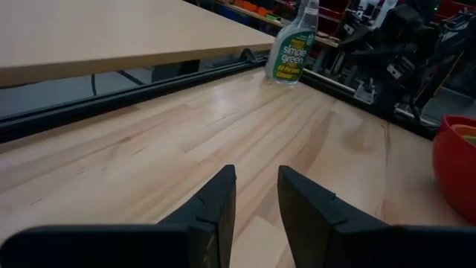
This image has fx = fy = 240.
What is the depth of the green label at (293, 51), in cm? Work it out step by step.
Real span ≈ 12.6 cm
Endpoints: (283, 79), (301, 32)
Span in the image = √((301 - 283)² + (79 - 32)²) = 50 px
Depth = focal length × real span / span in the image = 240 × 12.6 / 50 = 60.5 cm
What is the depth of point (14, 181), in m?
0.22
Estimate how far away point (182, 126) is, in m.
0.38
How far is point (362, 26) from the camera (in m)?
0.50
